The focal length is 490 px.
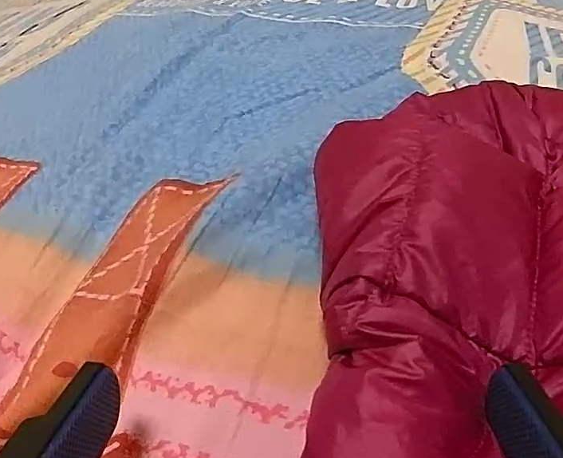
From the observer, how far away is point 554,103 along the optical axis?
17.3 centimetres

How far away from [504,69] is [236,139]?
6.58 inches

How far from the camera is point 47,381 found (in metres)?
0.13

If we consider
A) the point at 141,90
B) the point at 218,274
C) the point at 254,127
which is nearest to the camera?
the point at 218,274

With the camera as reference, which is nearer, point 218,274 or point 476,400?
point 476,400

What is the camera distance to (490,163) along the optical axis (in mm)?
143

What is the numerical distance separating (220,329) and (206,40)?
229 millimetres

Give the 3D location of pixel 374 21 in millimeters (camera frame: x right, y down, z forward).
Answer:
(65, -146, 316)

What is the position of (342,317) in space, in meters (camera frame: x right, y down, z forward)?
(0.014, 0.021, 0.112)

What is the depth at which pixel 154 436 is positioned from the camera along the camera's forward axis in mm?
114

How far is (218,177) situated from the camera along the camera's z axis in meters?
0.19

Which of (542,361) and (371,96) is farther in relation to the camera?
(371,96)

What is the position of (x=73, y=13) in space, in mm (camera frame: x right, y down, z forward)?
(-200, -205, 402)

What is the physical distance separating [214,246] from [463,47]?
0.22m

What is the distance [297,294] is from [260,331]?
1.7 centimetres

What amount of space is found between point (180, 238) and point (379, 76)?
0.15m

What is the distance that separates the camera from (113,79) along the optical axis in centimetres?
27.1

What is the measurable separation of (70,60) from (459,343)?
0.31m

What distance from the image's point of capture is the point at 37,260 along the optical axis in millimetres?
164

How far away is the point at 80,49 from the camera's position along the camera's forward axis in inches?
12.53

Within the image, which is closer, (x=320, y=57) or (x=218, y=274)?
(x=218, y=274)

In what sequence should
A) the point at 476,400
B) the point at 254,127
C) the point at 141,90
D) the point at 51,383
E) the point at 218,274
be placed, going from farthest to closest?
the point at 141,90
the point at 254,127
the point at 218,274
the point at 51,383
the point at 476,400

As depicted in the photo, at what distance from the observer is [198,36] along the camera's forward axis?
1.019 ft
